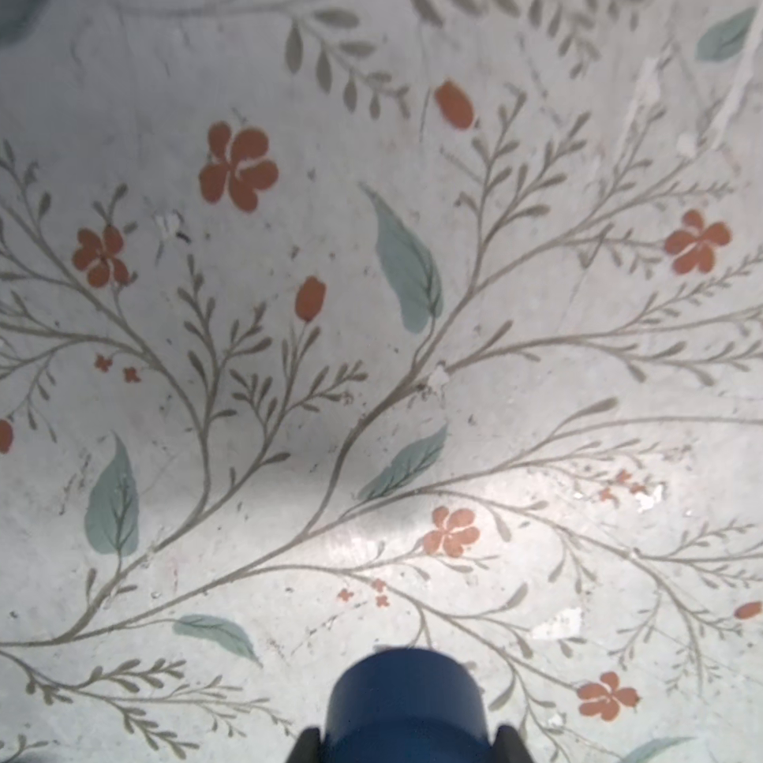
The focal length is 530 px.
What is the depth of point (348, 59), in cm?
11.0
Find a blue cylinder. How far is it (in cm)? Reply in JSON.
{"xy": [407, 735], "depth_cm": 8.6}
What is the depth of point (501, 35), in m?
0.109
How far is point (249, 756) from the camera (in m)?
0.168
